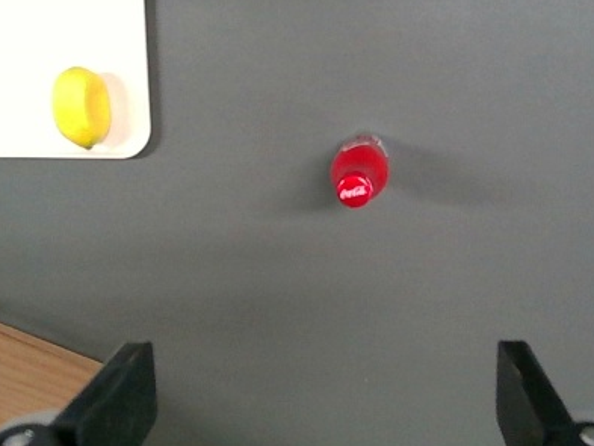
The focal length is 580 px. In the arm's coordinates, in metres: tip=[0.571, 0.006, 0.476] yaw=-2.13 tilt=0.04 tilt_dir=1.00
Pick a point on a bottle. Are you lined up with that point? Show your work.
Bottle: at (360, 165)
Spot straight below the gripper: (366, 153)
Gap right in the picture ≈ -0.004 m
Gap up in the picture ≈ -0.006 m
Picture right, in the arm's axes = (cos(yaw), sin(yaw)) = (cos(-2.13), sin(-2.13)) = (-0.531, -0.848)
Picture up, in the arm's axes = (-sin(yaw), cos(yaw)) = (0.848, -0.531)
Move = gap right × picture right + gap up × picture up = -0.004 × (-0.531, -0.848) + (-0.006) × (0.848, -0.531) = (-0.003, 0.007) m
Target = tip + move = (0.571, 0.006) + (-0.003, 0.007) = (0.568, 0.013) m
Length of the move = √((-0.003)² + 0.007²) = 0.008 m
Lined up (within 0.02 m)? 0.008 < 0.02, so yes
